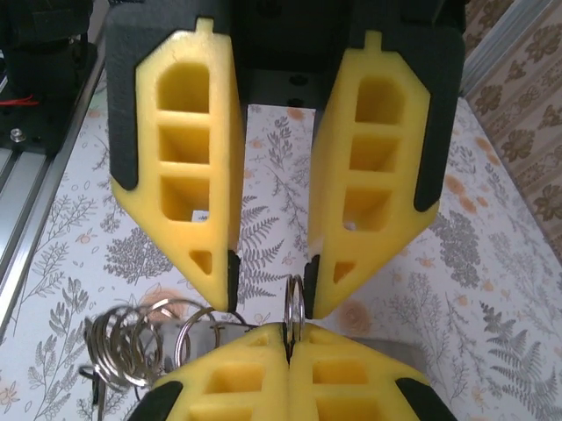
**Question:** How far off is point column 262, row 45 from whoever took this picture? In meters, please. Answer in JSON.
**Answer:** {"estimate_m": 0.100}

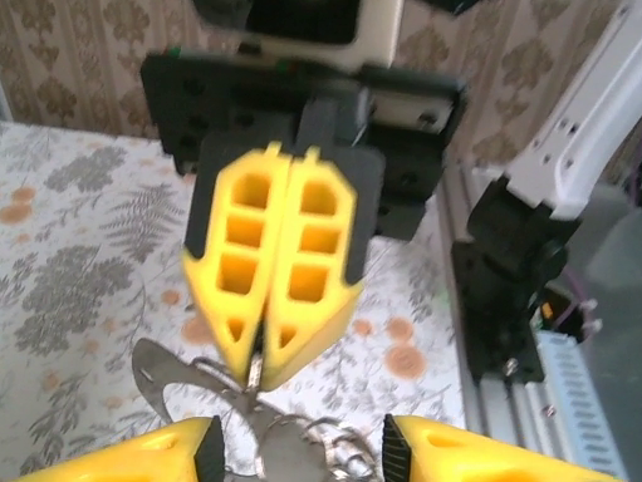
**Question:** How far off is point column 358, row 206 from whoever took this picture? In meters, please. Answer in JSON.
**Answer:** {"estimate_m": 0.137}

